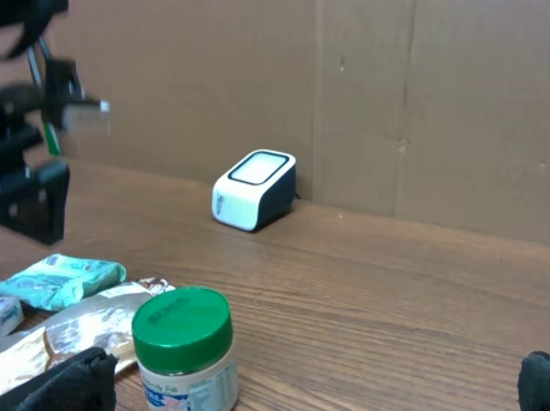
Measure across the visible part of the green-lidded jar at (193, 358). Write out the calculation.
Physical size ≈ 5.9 cm
Edges: (140, 367), (232, 353)
Size in pixels = √((232 − 140)² + (367 − 353)²) = 93 px
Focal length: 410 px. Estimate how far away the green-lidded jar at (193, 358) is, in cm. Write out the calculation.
Depth = focal length × physical size ÷ size in pixels = 410 × 5.9 ÷ 93 = 26.0 cm
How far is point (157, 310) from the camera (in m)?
0.281
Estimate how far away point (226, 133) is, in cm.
73.9
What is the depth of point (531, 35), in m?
0.490
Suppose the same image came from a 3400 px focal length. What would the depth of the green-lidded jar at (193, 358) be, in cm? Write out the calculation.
Depth = focal length × physical size ÷ size in pixels = 3400 × 5.9 ÷ 93 = 215.7 cm
